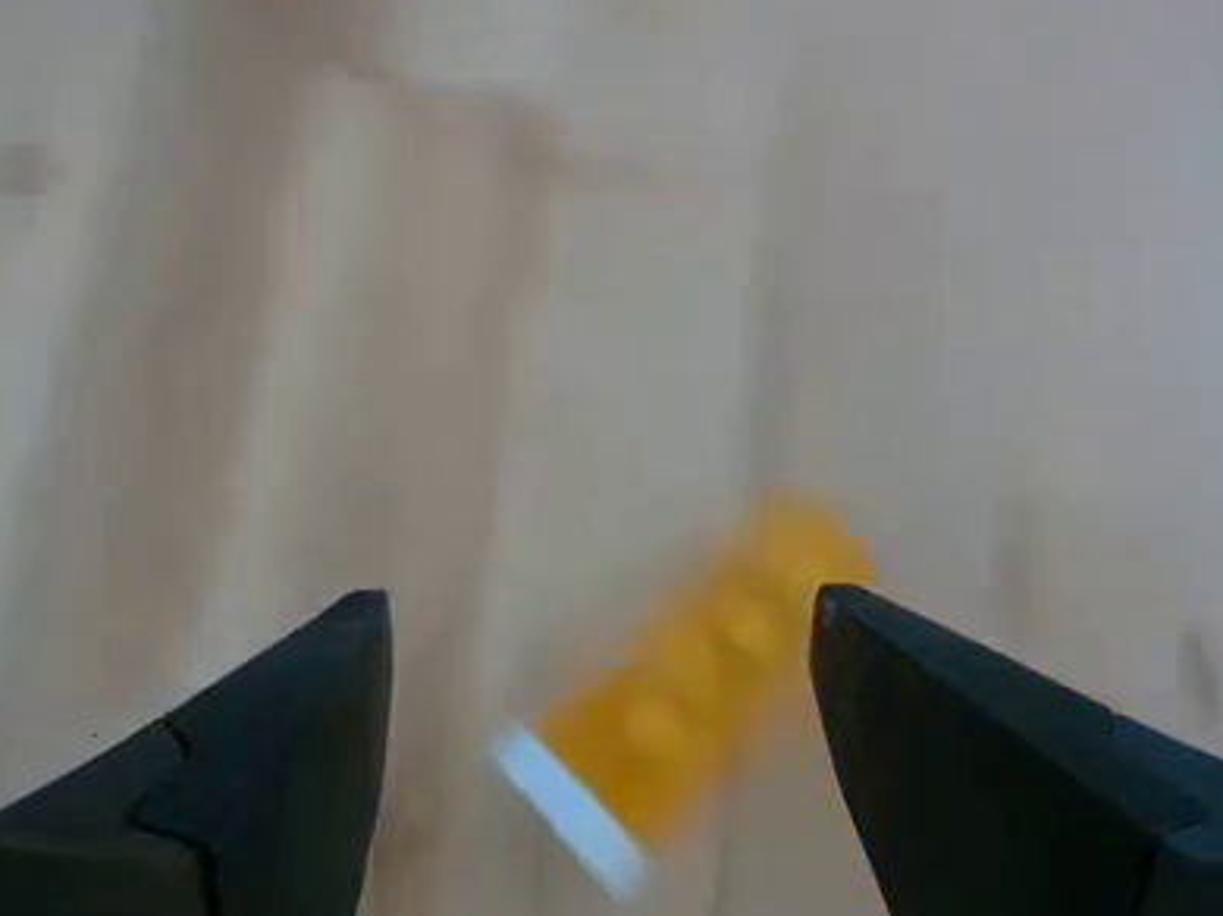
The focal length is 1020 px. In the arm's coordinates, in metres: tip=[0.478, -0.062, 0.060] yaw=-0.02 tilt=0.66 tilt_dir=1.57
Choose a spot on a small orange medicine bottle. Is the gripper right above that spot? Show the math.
Small orange medicine bottle: pixel (704, 682)
Where the gripper would land: (575, 686)
Error right in the image ≈ 0.021 m
Error up in the image ≈ 0.000 m
Image right, in the arm's axes = (cos(yaw), sin(yaw)) = (cos(-0.02), sin(-0.02)) = (1.000, -0.020)
Image up, in the arm's axes = (-sin(yaw), cos(yaw)) = (0.020, 1.000)
Move = error right × image right + error up × image up = 0.021 × (1.000, -0.020) + 0.000 × (0.020, 1.000) = (0.021, 0.000) m
New position = tip + move = (0.478, -0.062) + (0.021, 0.000) = (0.499, -0.062) m
Length of the move = √(0.021² + 0.000²) = 0.021 m
Lined up (within 0.02 m)? 0.021 ≥ 0.02, so no
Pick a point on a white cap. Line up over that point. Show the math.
White cap: pixel (556, 798)
Where the gripper would land: (575, 686)
Error right in the image ≈ -0.004 m
Error up in the image ≈ -0.017 m
Image right, in the arm's axes = (cos(yaw), sin(yaw)) = (cos(-0.02), sin(-0.02)) = (1.000, -0.020)
Image up, in the arm's axes = (-sin(yaw), cos(yaw)) = (0.020, 1.000)
Move = error right × image right + error up × image up = -0.004 × (1.000, -0.020) + (-0.017) × (0.020, 1.000) = (-0.004, -0.017) m
New position = tip + move = (0.478, -0.062) + (-0.004, -0.017) = (0.474, -0.079) m
Length of the move = √((-0.004)² + (-0.017)²) = 0.017 m
Already lined up (within 0.02 m)? 0.017 < 0.02, so yes
